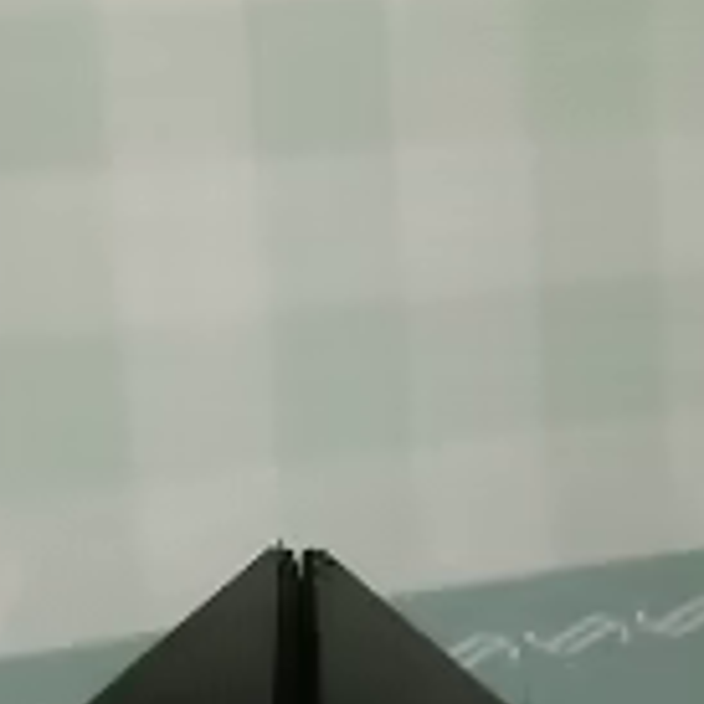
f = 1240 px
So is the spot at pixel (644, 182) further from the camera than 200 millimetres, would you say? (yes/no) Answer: yes
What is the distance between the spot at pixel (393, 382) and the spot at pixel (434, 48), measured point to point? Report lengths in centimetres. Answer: 9.3 centimetres
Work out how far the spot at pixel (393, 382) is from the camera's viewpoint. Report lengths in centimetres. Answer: 34.7 centimetres
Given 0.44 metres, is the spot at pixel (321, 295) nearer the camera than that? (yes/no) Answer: yes
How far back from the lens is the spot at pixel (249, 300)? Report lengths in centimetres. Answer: 33.7 centimetres
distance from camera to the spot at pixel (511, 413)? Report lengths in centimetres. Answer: 35.6 centimetres
